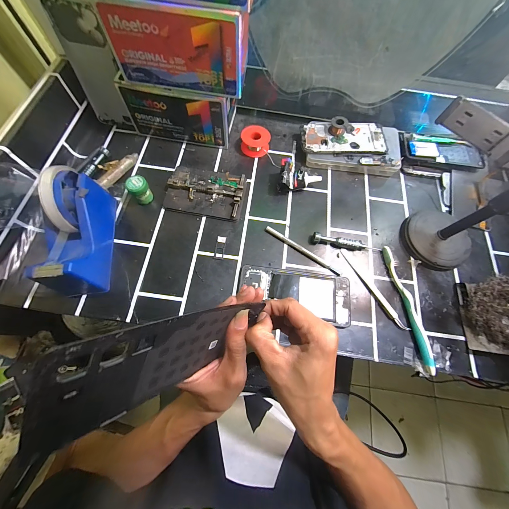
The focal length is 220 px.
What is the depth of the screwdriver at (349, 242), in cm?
36.6
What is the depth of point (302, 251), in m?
0.359
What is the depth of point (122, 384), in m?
0.159
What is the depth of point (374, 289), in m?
0.344
